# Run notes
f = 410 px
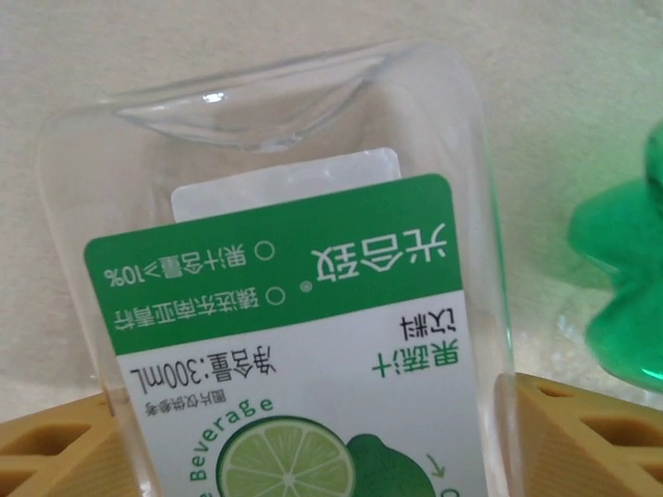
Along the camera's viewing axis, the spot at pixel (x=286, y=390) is 6.2 centimetres out.
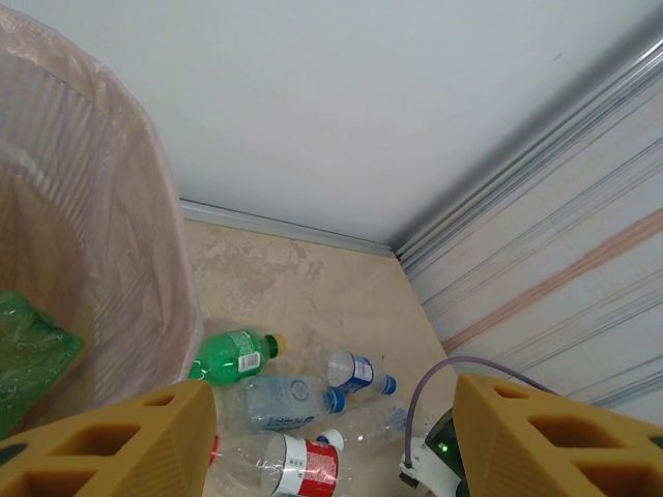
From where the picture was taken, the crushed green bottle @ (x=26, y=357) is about 20.3 centimetres away.
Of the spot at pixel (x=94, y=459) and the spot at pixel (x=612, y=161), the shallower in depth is the spot at pixel (x=94, y=459).
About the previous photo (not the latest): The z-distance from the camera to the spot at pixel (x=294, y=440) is 6.3 centimetres.
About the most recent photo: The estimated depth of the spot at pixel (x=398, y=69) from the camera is 66.0 centimetres.
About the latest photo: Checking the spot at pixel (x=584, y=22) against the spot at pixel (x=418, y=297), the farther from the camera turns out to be the spot at pixel (x=418, y=297).
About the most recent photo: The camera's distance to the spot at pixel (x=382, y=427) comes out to 54.6 centimetres.
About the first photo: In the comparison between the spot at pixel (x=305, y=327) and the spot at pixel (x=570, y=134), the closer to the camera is the spot at pixel (x=305, y=327).
